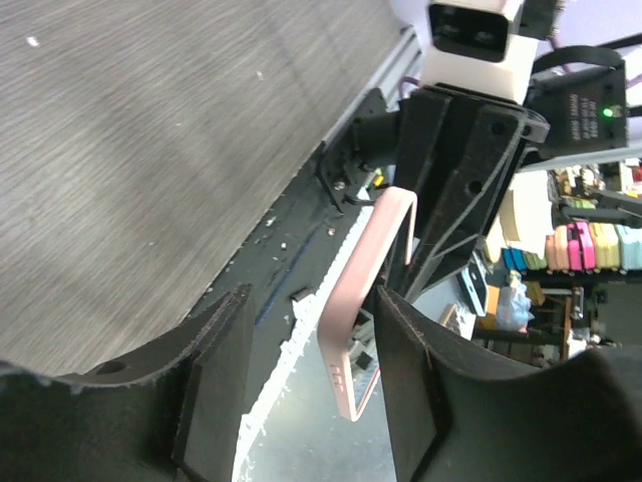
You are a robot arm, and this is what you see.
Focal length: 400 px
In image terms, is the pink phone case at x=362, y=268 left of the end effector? No.
